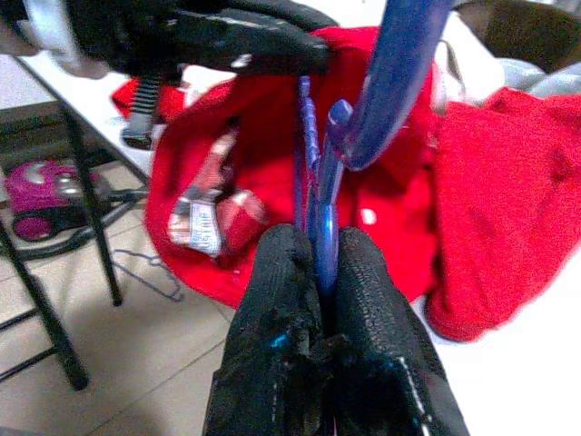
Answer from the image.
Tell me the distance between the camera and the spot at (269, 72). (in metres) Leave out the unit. 0.16
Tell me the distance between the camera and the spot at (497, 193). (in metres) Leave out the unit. 0.25
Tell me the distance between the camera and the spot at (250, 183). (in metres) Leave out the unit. 0.23
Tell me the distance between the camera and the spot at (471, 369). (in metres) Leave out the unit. 0.21
